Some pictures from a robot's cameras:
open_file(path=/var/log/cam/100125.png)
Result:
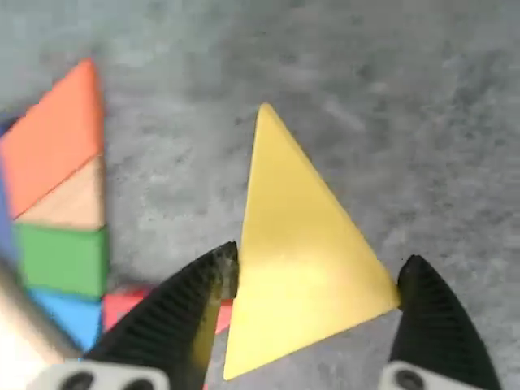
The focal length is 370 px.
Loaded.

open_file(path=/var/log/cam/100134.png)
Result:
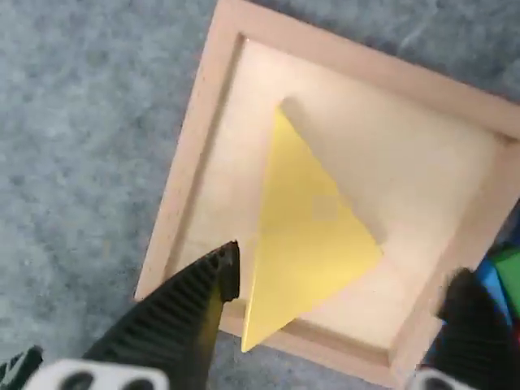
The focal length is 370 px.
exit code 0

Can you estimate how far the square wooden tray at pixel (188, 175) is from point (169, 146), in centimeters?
1.4

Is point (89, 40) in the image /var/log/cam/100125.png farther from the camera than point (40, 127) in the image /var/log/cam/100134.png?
no

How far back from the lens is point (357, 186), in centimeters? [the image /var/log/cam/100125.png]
14.9

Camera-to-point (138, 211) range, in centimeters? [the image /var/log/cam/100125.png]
16.4

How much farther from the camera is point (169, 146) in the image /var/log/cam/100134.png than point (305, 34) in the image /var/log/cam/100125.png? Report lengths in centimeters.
2.6

